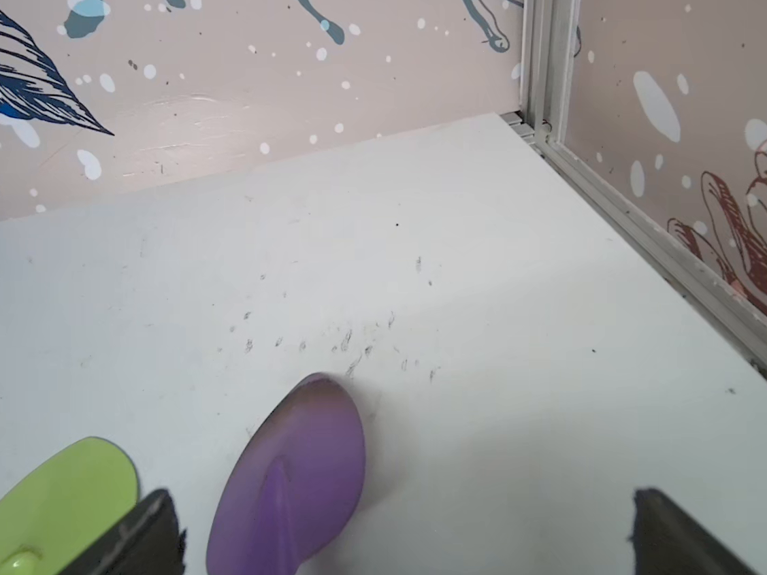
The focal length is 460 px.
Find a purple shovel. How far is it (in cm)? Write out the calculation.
Position in the image: (291, 494)
Endpoints: (222, 494), (334, 537)
Size in the image = sqrt((334 - 222)^2 + (537 - 494)^2) = 120 px
Real size: about 4.9 cm
Distance from the camera = focal length * real size / size in the image = 460 * 4.9 / 120 = 18.8 cm
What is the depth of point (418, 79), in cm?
50.6
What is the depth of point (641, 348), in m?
0.252
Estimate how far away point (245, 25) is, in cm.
44.5
